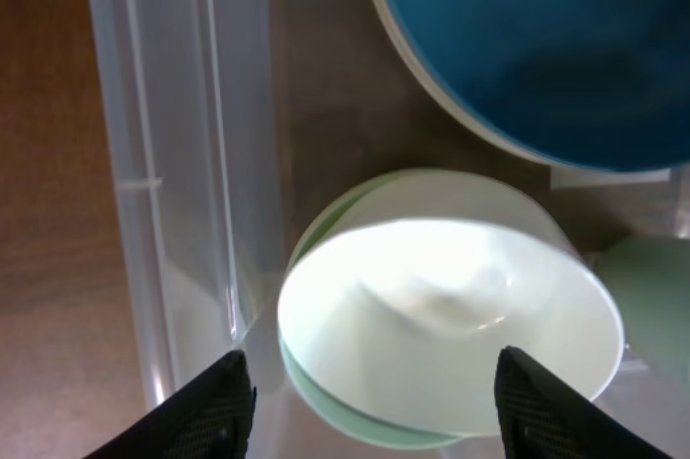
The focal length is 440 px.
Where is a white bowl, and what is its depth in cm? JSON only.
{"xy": [381, 357], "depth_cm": 19.3}
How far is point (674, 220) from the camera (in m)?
0.255
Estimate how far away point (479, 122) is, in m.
0.160
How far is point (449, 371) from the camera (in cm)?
19.5
